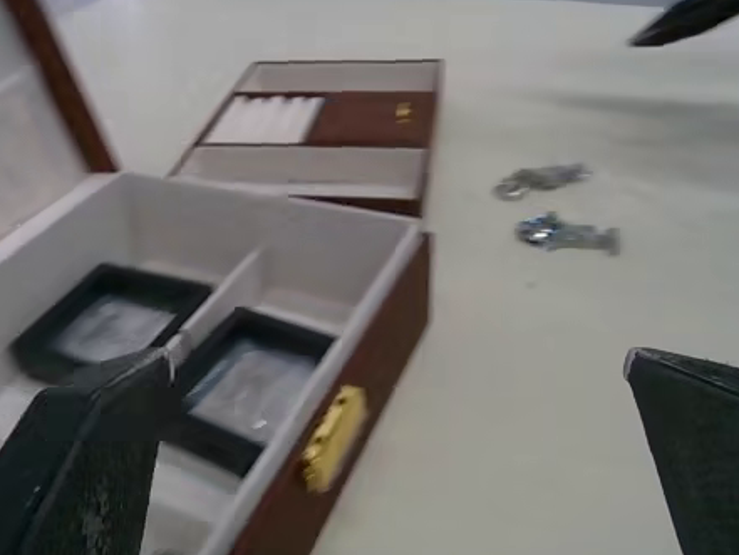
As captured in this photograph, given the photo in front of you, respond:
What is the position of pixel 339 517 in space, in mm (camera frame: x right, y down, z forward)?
(-11, 89, 242)

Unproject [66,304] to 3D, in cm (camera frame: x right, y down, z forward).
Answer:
(-14.6, 1.3, 31.3)

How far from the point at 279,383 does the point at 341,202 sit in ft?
0.393

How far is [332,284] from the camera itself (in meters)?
0.318

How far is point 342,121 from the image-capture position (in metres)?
0.442

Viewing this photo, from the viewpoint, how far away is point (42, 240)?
0.997 feet

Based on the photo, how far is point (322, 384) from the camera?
217 millimetres

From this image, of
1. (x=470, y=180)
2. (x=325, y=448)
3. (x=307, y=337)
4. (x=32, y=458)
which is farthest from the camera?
(x=470, y=180)

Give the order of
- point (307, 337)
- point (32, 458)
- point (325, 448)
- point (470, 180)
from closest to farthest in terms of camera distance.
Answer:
point (32, 458) → point (325, 448) → point (307, 337) → point (470, 180)

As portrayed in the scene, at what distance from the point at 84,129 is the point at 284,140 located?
13.1 centimetres

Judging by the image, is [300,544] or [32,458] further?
[300,544]

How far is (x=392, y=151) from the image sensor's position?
1.345 feet

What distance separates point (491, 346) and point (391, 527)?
0.104 meters

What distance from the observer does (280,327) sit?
11.58 inches

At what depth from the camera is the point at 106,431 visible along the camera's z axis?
71 millimetres

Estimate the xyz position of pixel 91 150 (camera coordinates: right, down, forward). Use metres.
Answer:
(-0.147, -0.067, 0.347)

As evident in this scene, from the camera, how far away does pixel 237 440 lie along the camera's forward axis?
24.6cm

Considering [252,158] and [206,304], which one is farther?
[252,158]

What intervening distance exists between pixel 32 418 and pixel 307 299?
0.258 metres

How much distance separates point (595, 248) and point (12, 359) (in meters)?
0.295

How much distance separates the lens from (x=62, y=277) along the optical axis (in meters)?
0.316

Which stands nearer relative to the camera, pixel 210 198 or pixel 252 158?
pixel 210 198

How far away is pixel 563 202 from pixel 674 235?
64 millimetres
